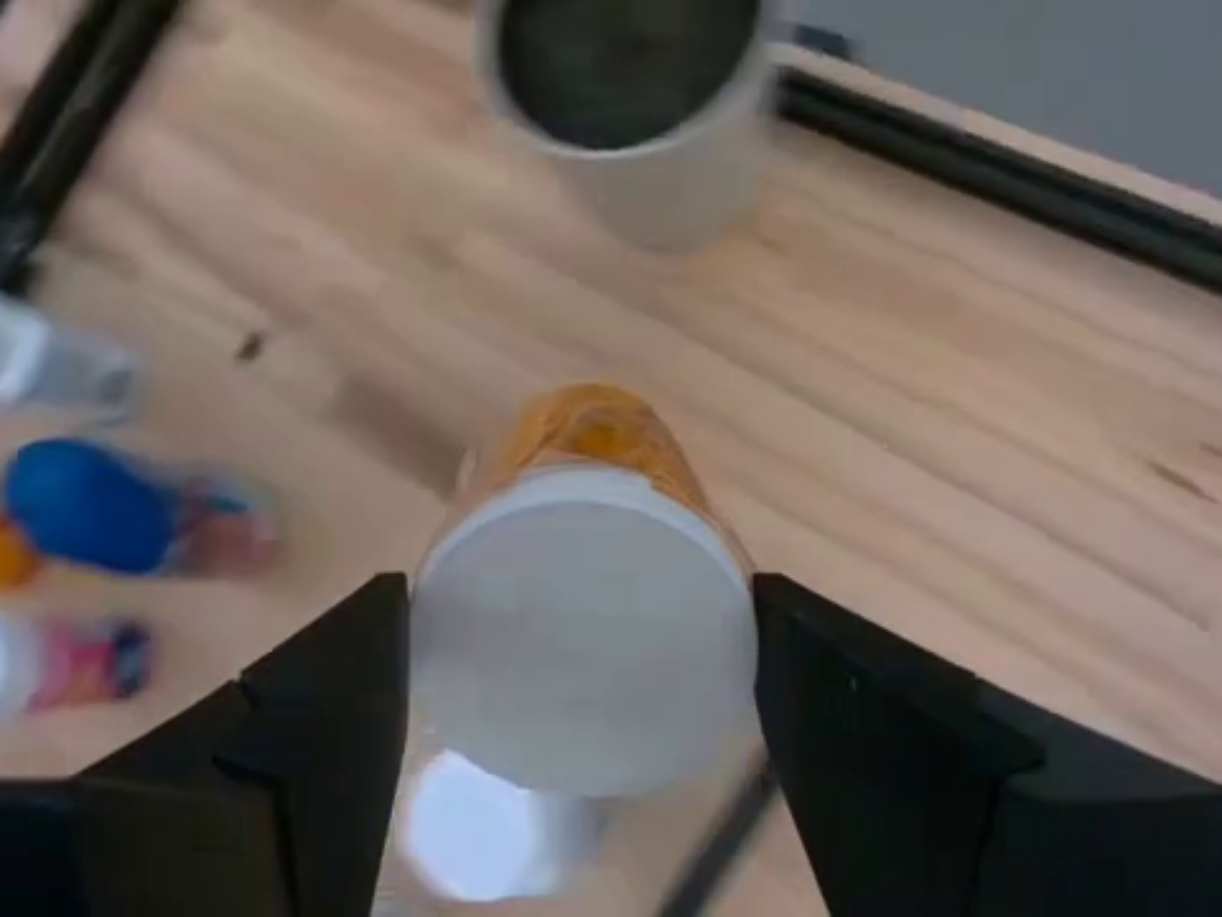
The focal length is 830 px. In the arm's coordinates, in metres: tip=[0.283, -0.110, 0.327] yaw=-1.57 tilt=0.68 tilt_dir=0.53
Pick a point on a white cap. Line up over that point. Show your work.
White cap: at (579, 635)
Going straight down, the gripper lands at: (587, 605)
Offset right in the image ≈ -0.001 m
Offset up in the image ≈ -0.004 m
Image right, in the arm's axes = (cos(yaw), sin(yaw)) = (cos(-1.57), sin(-1.57)) = (0.001, -1.000)
Image up, in the arm's axes = (-sin(yaw), cos(yaw)) = (1.000, 0.001)
Move = offset right · image right + offset up · image up = -0.001 · (0.001, -1.000) + (-0.004) · (1.000, 0.001) = (-0.004, 0.001) m
Target = tip + move = (0.283, -0.110) + (-0.004, 0.001) = (0.279, -0.109) m
Distance to move = √((-0.004)² + 0.001²) = 0.004 m
Lined up already (within 0.02 m)? 0.004 < 0.02, so yes
